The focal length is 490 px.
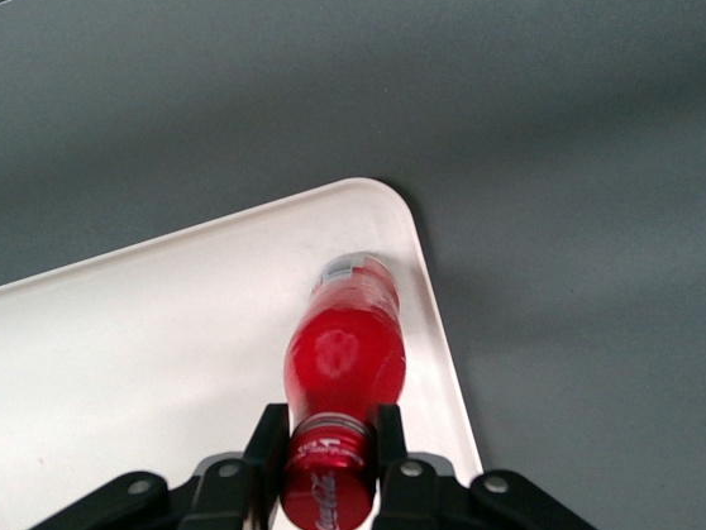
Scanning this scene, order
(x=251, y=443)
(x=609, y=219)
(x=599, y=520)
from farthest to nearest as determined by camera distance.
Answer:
(x=599, y=520) → (x=609, y=219) → (x=251, y=443)

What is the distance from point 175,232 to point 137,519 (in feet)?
0.789

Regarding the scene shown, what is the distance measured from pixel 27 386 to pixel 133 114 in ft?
0.663

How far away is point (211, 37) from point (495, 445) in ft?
1.030

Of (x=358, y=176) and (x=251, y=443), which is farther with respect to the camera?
(x=358, y=176)

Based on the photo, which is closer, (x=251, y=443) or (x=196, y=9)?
(x=251, y=443)

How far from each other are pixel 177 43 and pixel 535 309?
27.7 centimetres

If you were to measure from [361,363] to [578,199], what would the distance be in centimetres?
19.4

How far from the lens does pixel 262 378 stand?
320 mm

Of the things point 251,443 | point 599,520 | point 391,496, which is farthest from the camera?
point 599,520

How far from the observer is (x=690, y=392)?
296mm

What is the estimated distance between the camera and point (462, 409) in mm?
309

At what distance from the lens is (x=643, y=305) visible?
293mm

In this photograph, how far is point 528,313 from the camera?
11.83 inches

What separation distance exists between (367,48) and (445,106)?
0.193 ft

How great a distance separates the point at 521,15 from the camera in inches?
11.12

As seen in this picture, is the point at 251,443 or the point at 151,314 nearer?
the point at 251,443

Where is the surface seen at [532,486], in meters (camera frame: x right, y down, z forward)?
(0.038, 0.047, 0.102)

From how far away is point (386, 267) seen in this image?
0.299 metres

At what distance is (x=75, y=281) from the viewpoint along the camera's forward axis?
326mm

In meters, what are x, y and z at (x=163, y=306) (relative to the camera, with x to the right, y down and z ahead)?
(-0.125, 0.028, 0.322)

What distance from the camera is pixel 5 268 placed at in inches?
12.99

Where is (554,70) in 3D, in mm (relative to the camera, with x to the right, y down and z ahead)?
(119, -115, 284)
